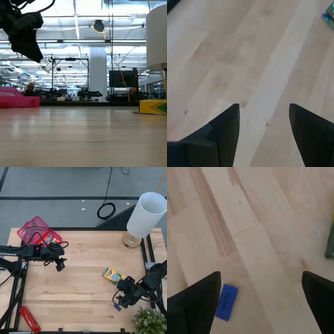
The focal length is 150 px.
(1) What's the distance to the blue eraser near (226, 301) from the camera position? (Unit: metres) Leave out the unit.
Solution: 0.205
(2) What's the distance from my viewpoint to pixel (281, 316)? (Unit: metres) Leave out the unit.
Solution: 0.195
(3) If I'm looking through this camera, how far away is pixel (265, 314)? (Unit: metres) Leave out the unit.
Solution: 0.199
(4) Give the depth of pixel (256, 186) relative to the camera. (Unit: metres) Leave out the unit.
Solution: 0.219
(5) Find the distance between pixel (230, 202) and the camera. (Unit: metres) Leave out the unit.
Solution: 0.225
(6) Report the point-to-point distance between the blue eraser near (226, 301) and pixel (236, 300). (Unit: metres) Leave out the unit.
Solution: 0.014
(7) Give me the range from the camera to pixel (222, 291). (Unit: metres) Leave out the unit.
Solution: 0.208
